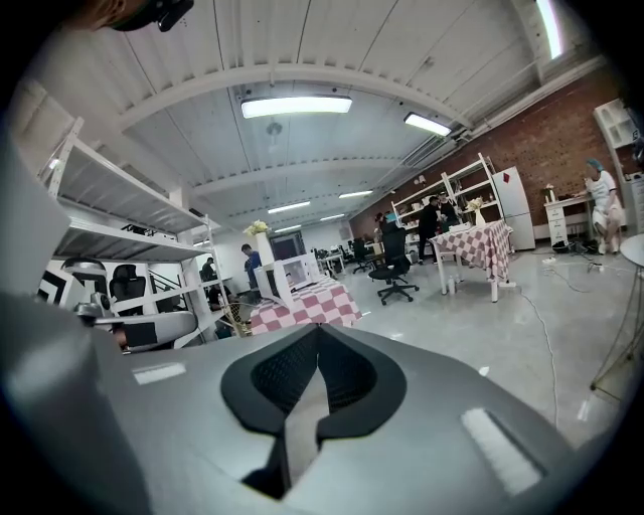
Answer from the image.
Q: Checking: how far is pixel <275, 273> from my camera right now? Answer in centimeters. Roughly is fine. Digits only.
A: 69
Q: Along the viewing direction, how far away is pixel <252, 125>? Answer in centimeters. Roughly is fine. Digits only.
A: 161
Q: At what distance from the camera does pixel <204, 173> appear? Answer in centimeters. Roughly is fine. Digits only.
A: 215
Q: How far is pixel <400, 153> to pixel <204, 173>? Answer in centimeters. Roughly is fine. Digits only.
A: 441
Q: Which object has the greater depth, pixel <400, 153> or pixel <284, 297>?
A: pixel <400, 153>
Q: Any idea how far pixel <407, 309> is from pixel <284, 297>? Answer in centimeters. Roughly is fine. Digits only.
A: 174
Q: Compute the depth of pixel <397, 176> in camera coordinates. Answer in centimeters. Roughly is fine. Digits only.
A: 434
